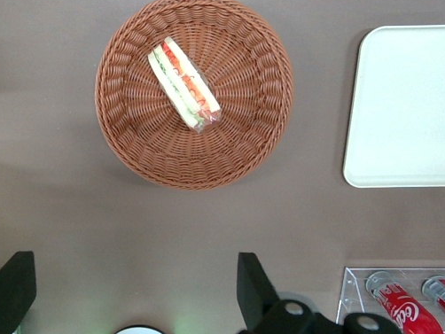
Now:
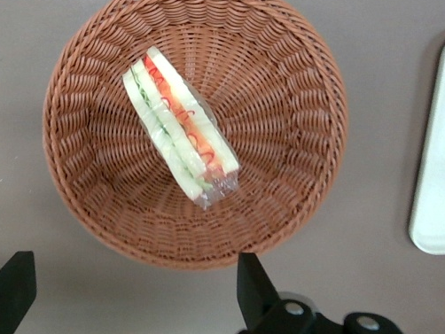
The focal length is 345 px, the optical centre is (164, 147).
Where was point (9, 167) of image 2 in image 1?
[64, 119]
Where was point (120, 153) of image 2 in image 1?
[143, 109]
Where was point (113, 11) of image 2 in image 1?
[144, 13]
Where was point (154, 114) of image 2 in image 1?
[169, 79]
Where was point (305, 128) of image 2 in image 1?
[268, 94]
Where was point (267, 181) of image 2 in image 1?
[243, 131]
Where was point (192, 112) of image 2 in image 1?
[193, 77]
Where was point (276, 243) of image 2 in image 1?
[247, 171]
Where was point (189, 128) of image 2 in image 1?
[190, 86]
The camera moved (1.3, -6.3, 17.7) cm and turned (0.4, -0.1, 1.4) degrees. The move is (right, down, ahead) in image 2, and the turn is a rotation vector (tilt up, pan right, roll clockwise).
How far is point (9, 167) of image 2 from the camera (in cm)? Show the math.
In image 1: (64, 119)
Lens distortion: small
With the camera's turn undone = (64, 119) rotated by (-0.4, 0.1, -1.4) degrees = (64, 124)
Disparity in x = 64 - 9 = 55 px
Pixels from centre = 64 - 164 = -100 px
Depth = (focal length * move right - pixels from centre * move ahead) / disparity = (345 * 1.3 - (-100) * 17.7) / 55 = (448.5 - (-1770)) / 55 = 2218.5 / 55 = 40.3 cm
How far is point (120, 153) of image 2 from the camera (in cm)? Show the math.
In image 1: (143, 109)
Lens distortion: small
With the camera's turn undone = (143, 109) rotated by (-0.4, 0.1, -1.4) degrees = (143, 112)
Disparity in y = 112 - 153 = -41 px
Pixels from centre = 112 - 147 = -35 px
Depth = (focal length * move down - pixels from centre * move ahead) / disparity = (345 * (-6.3) - (-35) * 17.7) / (-41) = (-2173.5 - (-619.5)) / (-41) = -1554 / (-41) = 37.9 cm
